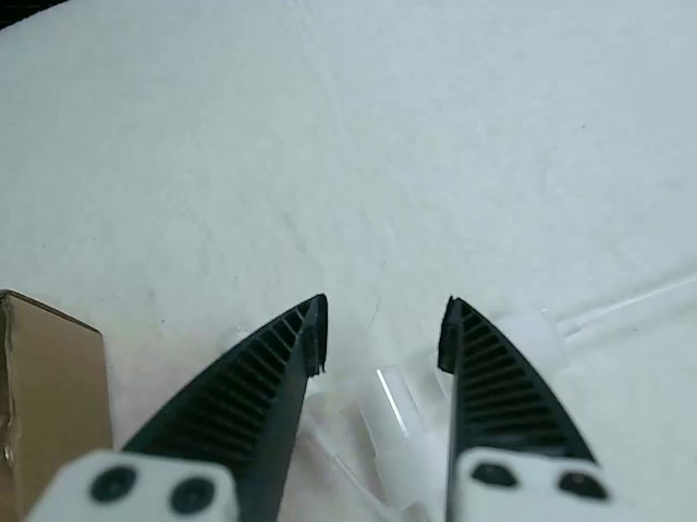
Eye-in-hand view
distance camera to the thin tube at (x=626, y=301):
188 millimeters
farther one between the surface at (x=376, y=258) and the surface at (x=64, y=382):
the surface at (x=376, y=258)
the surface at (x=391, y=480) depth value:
163 millimeters
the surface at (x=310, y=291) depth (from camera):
210 millimeters
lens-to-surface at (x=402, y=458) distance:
162 millimeters
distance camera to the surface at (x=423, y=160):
233 millimeters
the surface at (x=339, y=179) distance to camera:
235 millimeters
